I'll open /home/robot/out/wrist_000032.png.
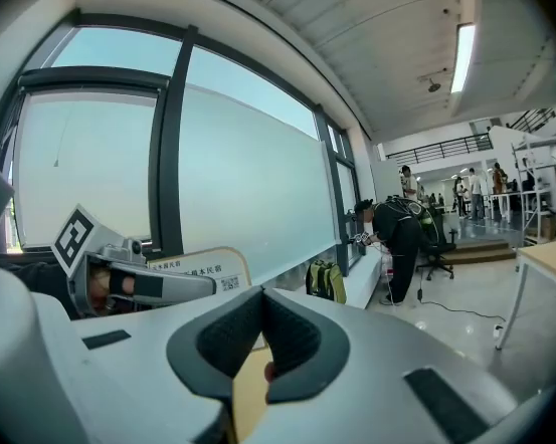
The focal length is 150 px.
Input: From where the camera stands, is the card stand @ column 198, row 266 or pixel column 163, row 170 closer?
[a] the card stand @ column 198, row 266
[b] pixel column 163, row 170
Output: [a]
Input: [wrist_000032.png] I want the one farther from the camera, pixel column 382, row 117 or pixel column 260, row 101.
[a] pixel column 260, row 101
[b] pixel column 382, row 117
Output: [b]
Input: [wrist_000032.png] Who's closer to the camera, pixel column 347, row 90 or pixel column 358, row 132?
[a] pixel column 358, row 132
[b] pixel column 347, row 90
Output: [b]
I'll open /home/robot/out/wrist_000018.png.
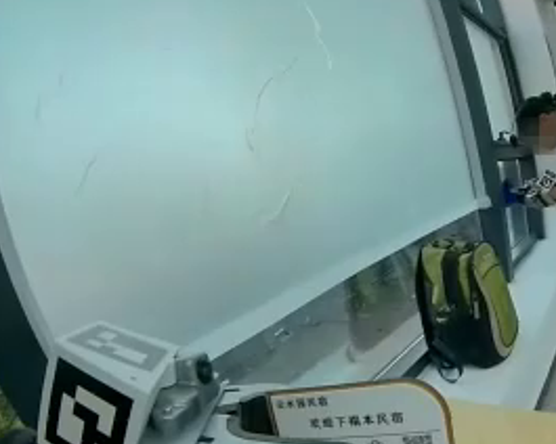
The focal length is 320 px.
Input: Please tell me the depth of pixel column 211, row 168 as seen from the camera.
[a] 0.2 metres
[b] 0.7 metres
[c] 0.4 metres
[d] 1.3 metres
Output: [b]
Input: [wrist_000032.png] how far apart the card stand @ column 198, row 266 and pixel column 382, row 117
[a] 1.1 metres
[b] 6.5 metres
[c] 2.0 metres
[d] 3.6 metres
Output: [d]
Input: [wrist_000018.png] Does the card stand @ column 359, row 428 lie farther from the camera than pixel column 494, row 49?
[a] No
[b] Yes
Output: [a]
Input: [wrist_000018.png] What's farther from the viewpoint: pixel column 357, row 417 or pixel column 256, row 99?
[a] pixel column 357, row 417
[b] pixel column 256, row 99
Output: [b]
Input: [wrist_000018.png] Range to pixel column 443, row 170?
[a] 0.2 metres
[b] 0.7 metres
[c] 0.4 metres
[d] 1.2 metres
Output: [d]
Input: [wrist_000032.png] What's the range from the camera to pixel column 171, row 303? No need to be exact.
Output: 0.1 metres
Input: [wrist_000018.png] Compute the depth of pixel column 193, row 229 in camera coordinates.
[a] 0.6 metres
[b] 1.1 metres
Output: [a]
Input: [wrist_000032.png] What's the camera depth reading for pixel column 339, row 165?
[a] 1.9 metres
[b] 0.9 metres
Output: [a]
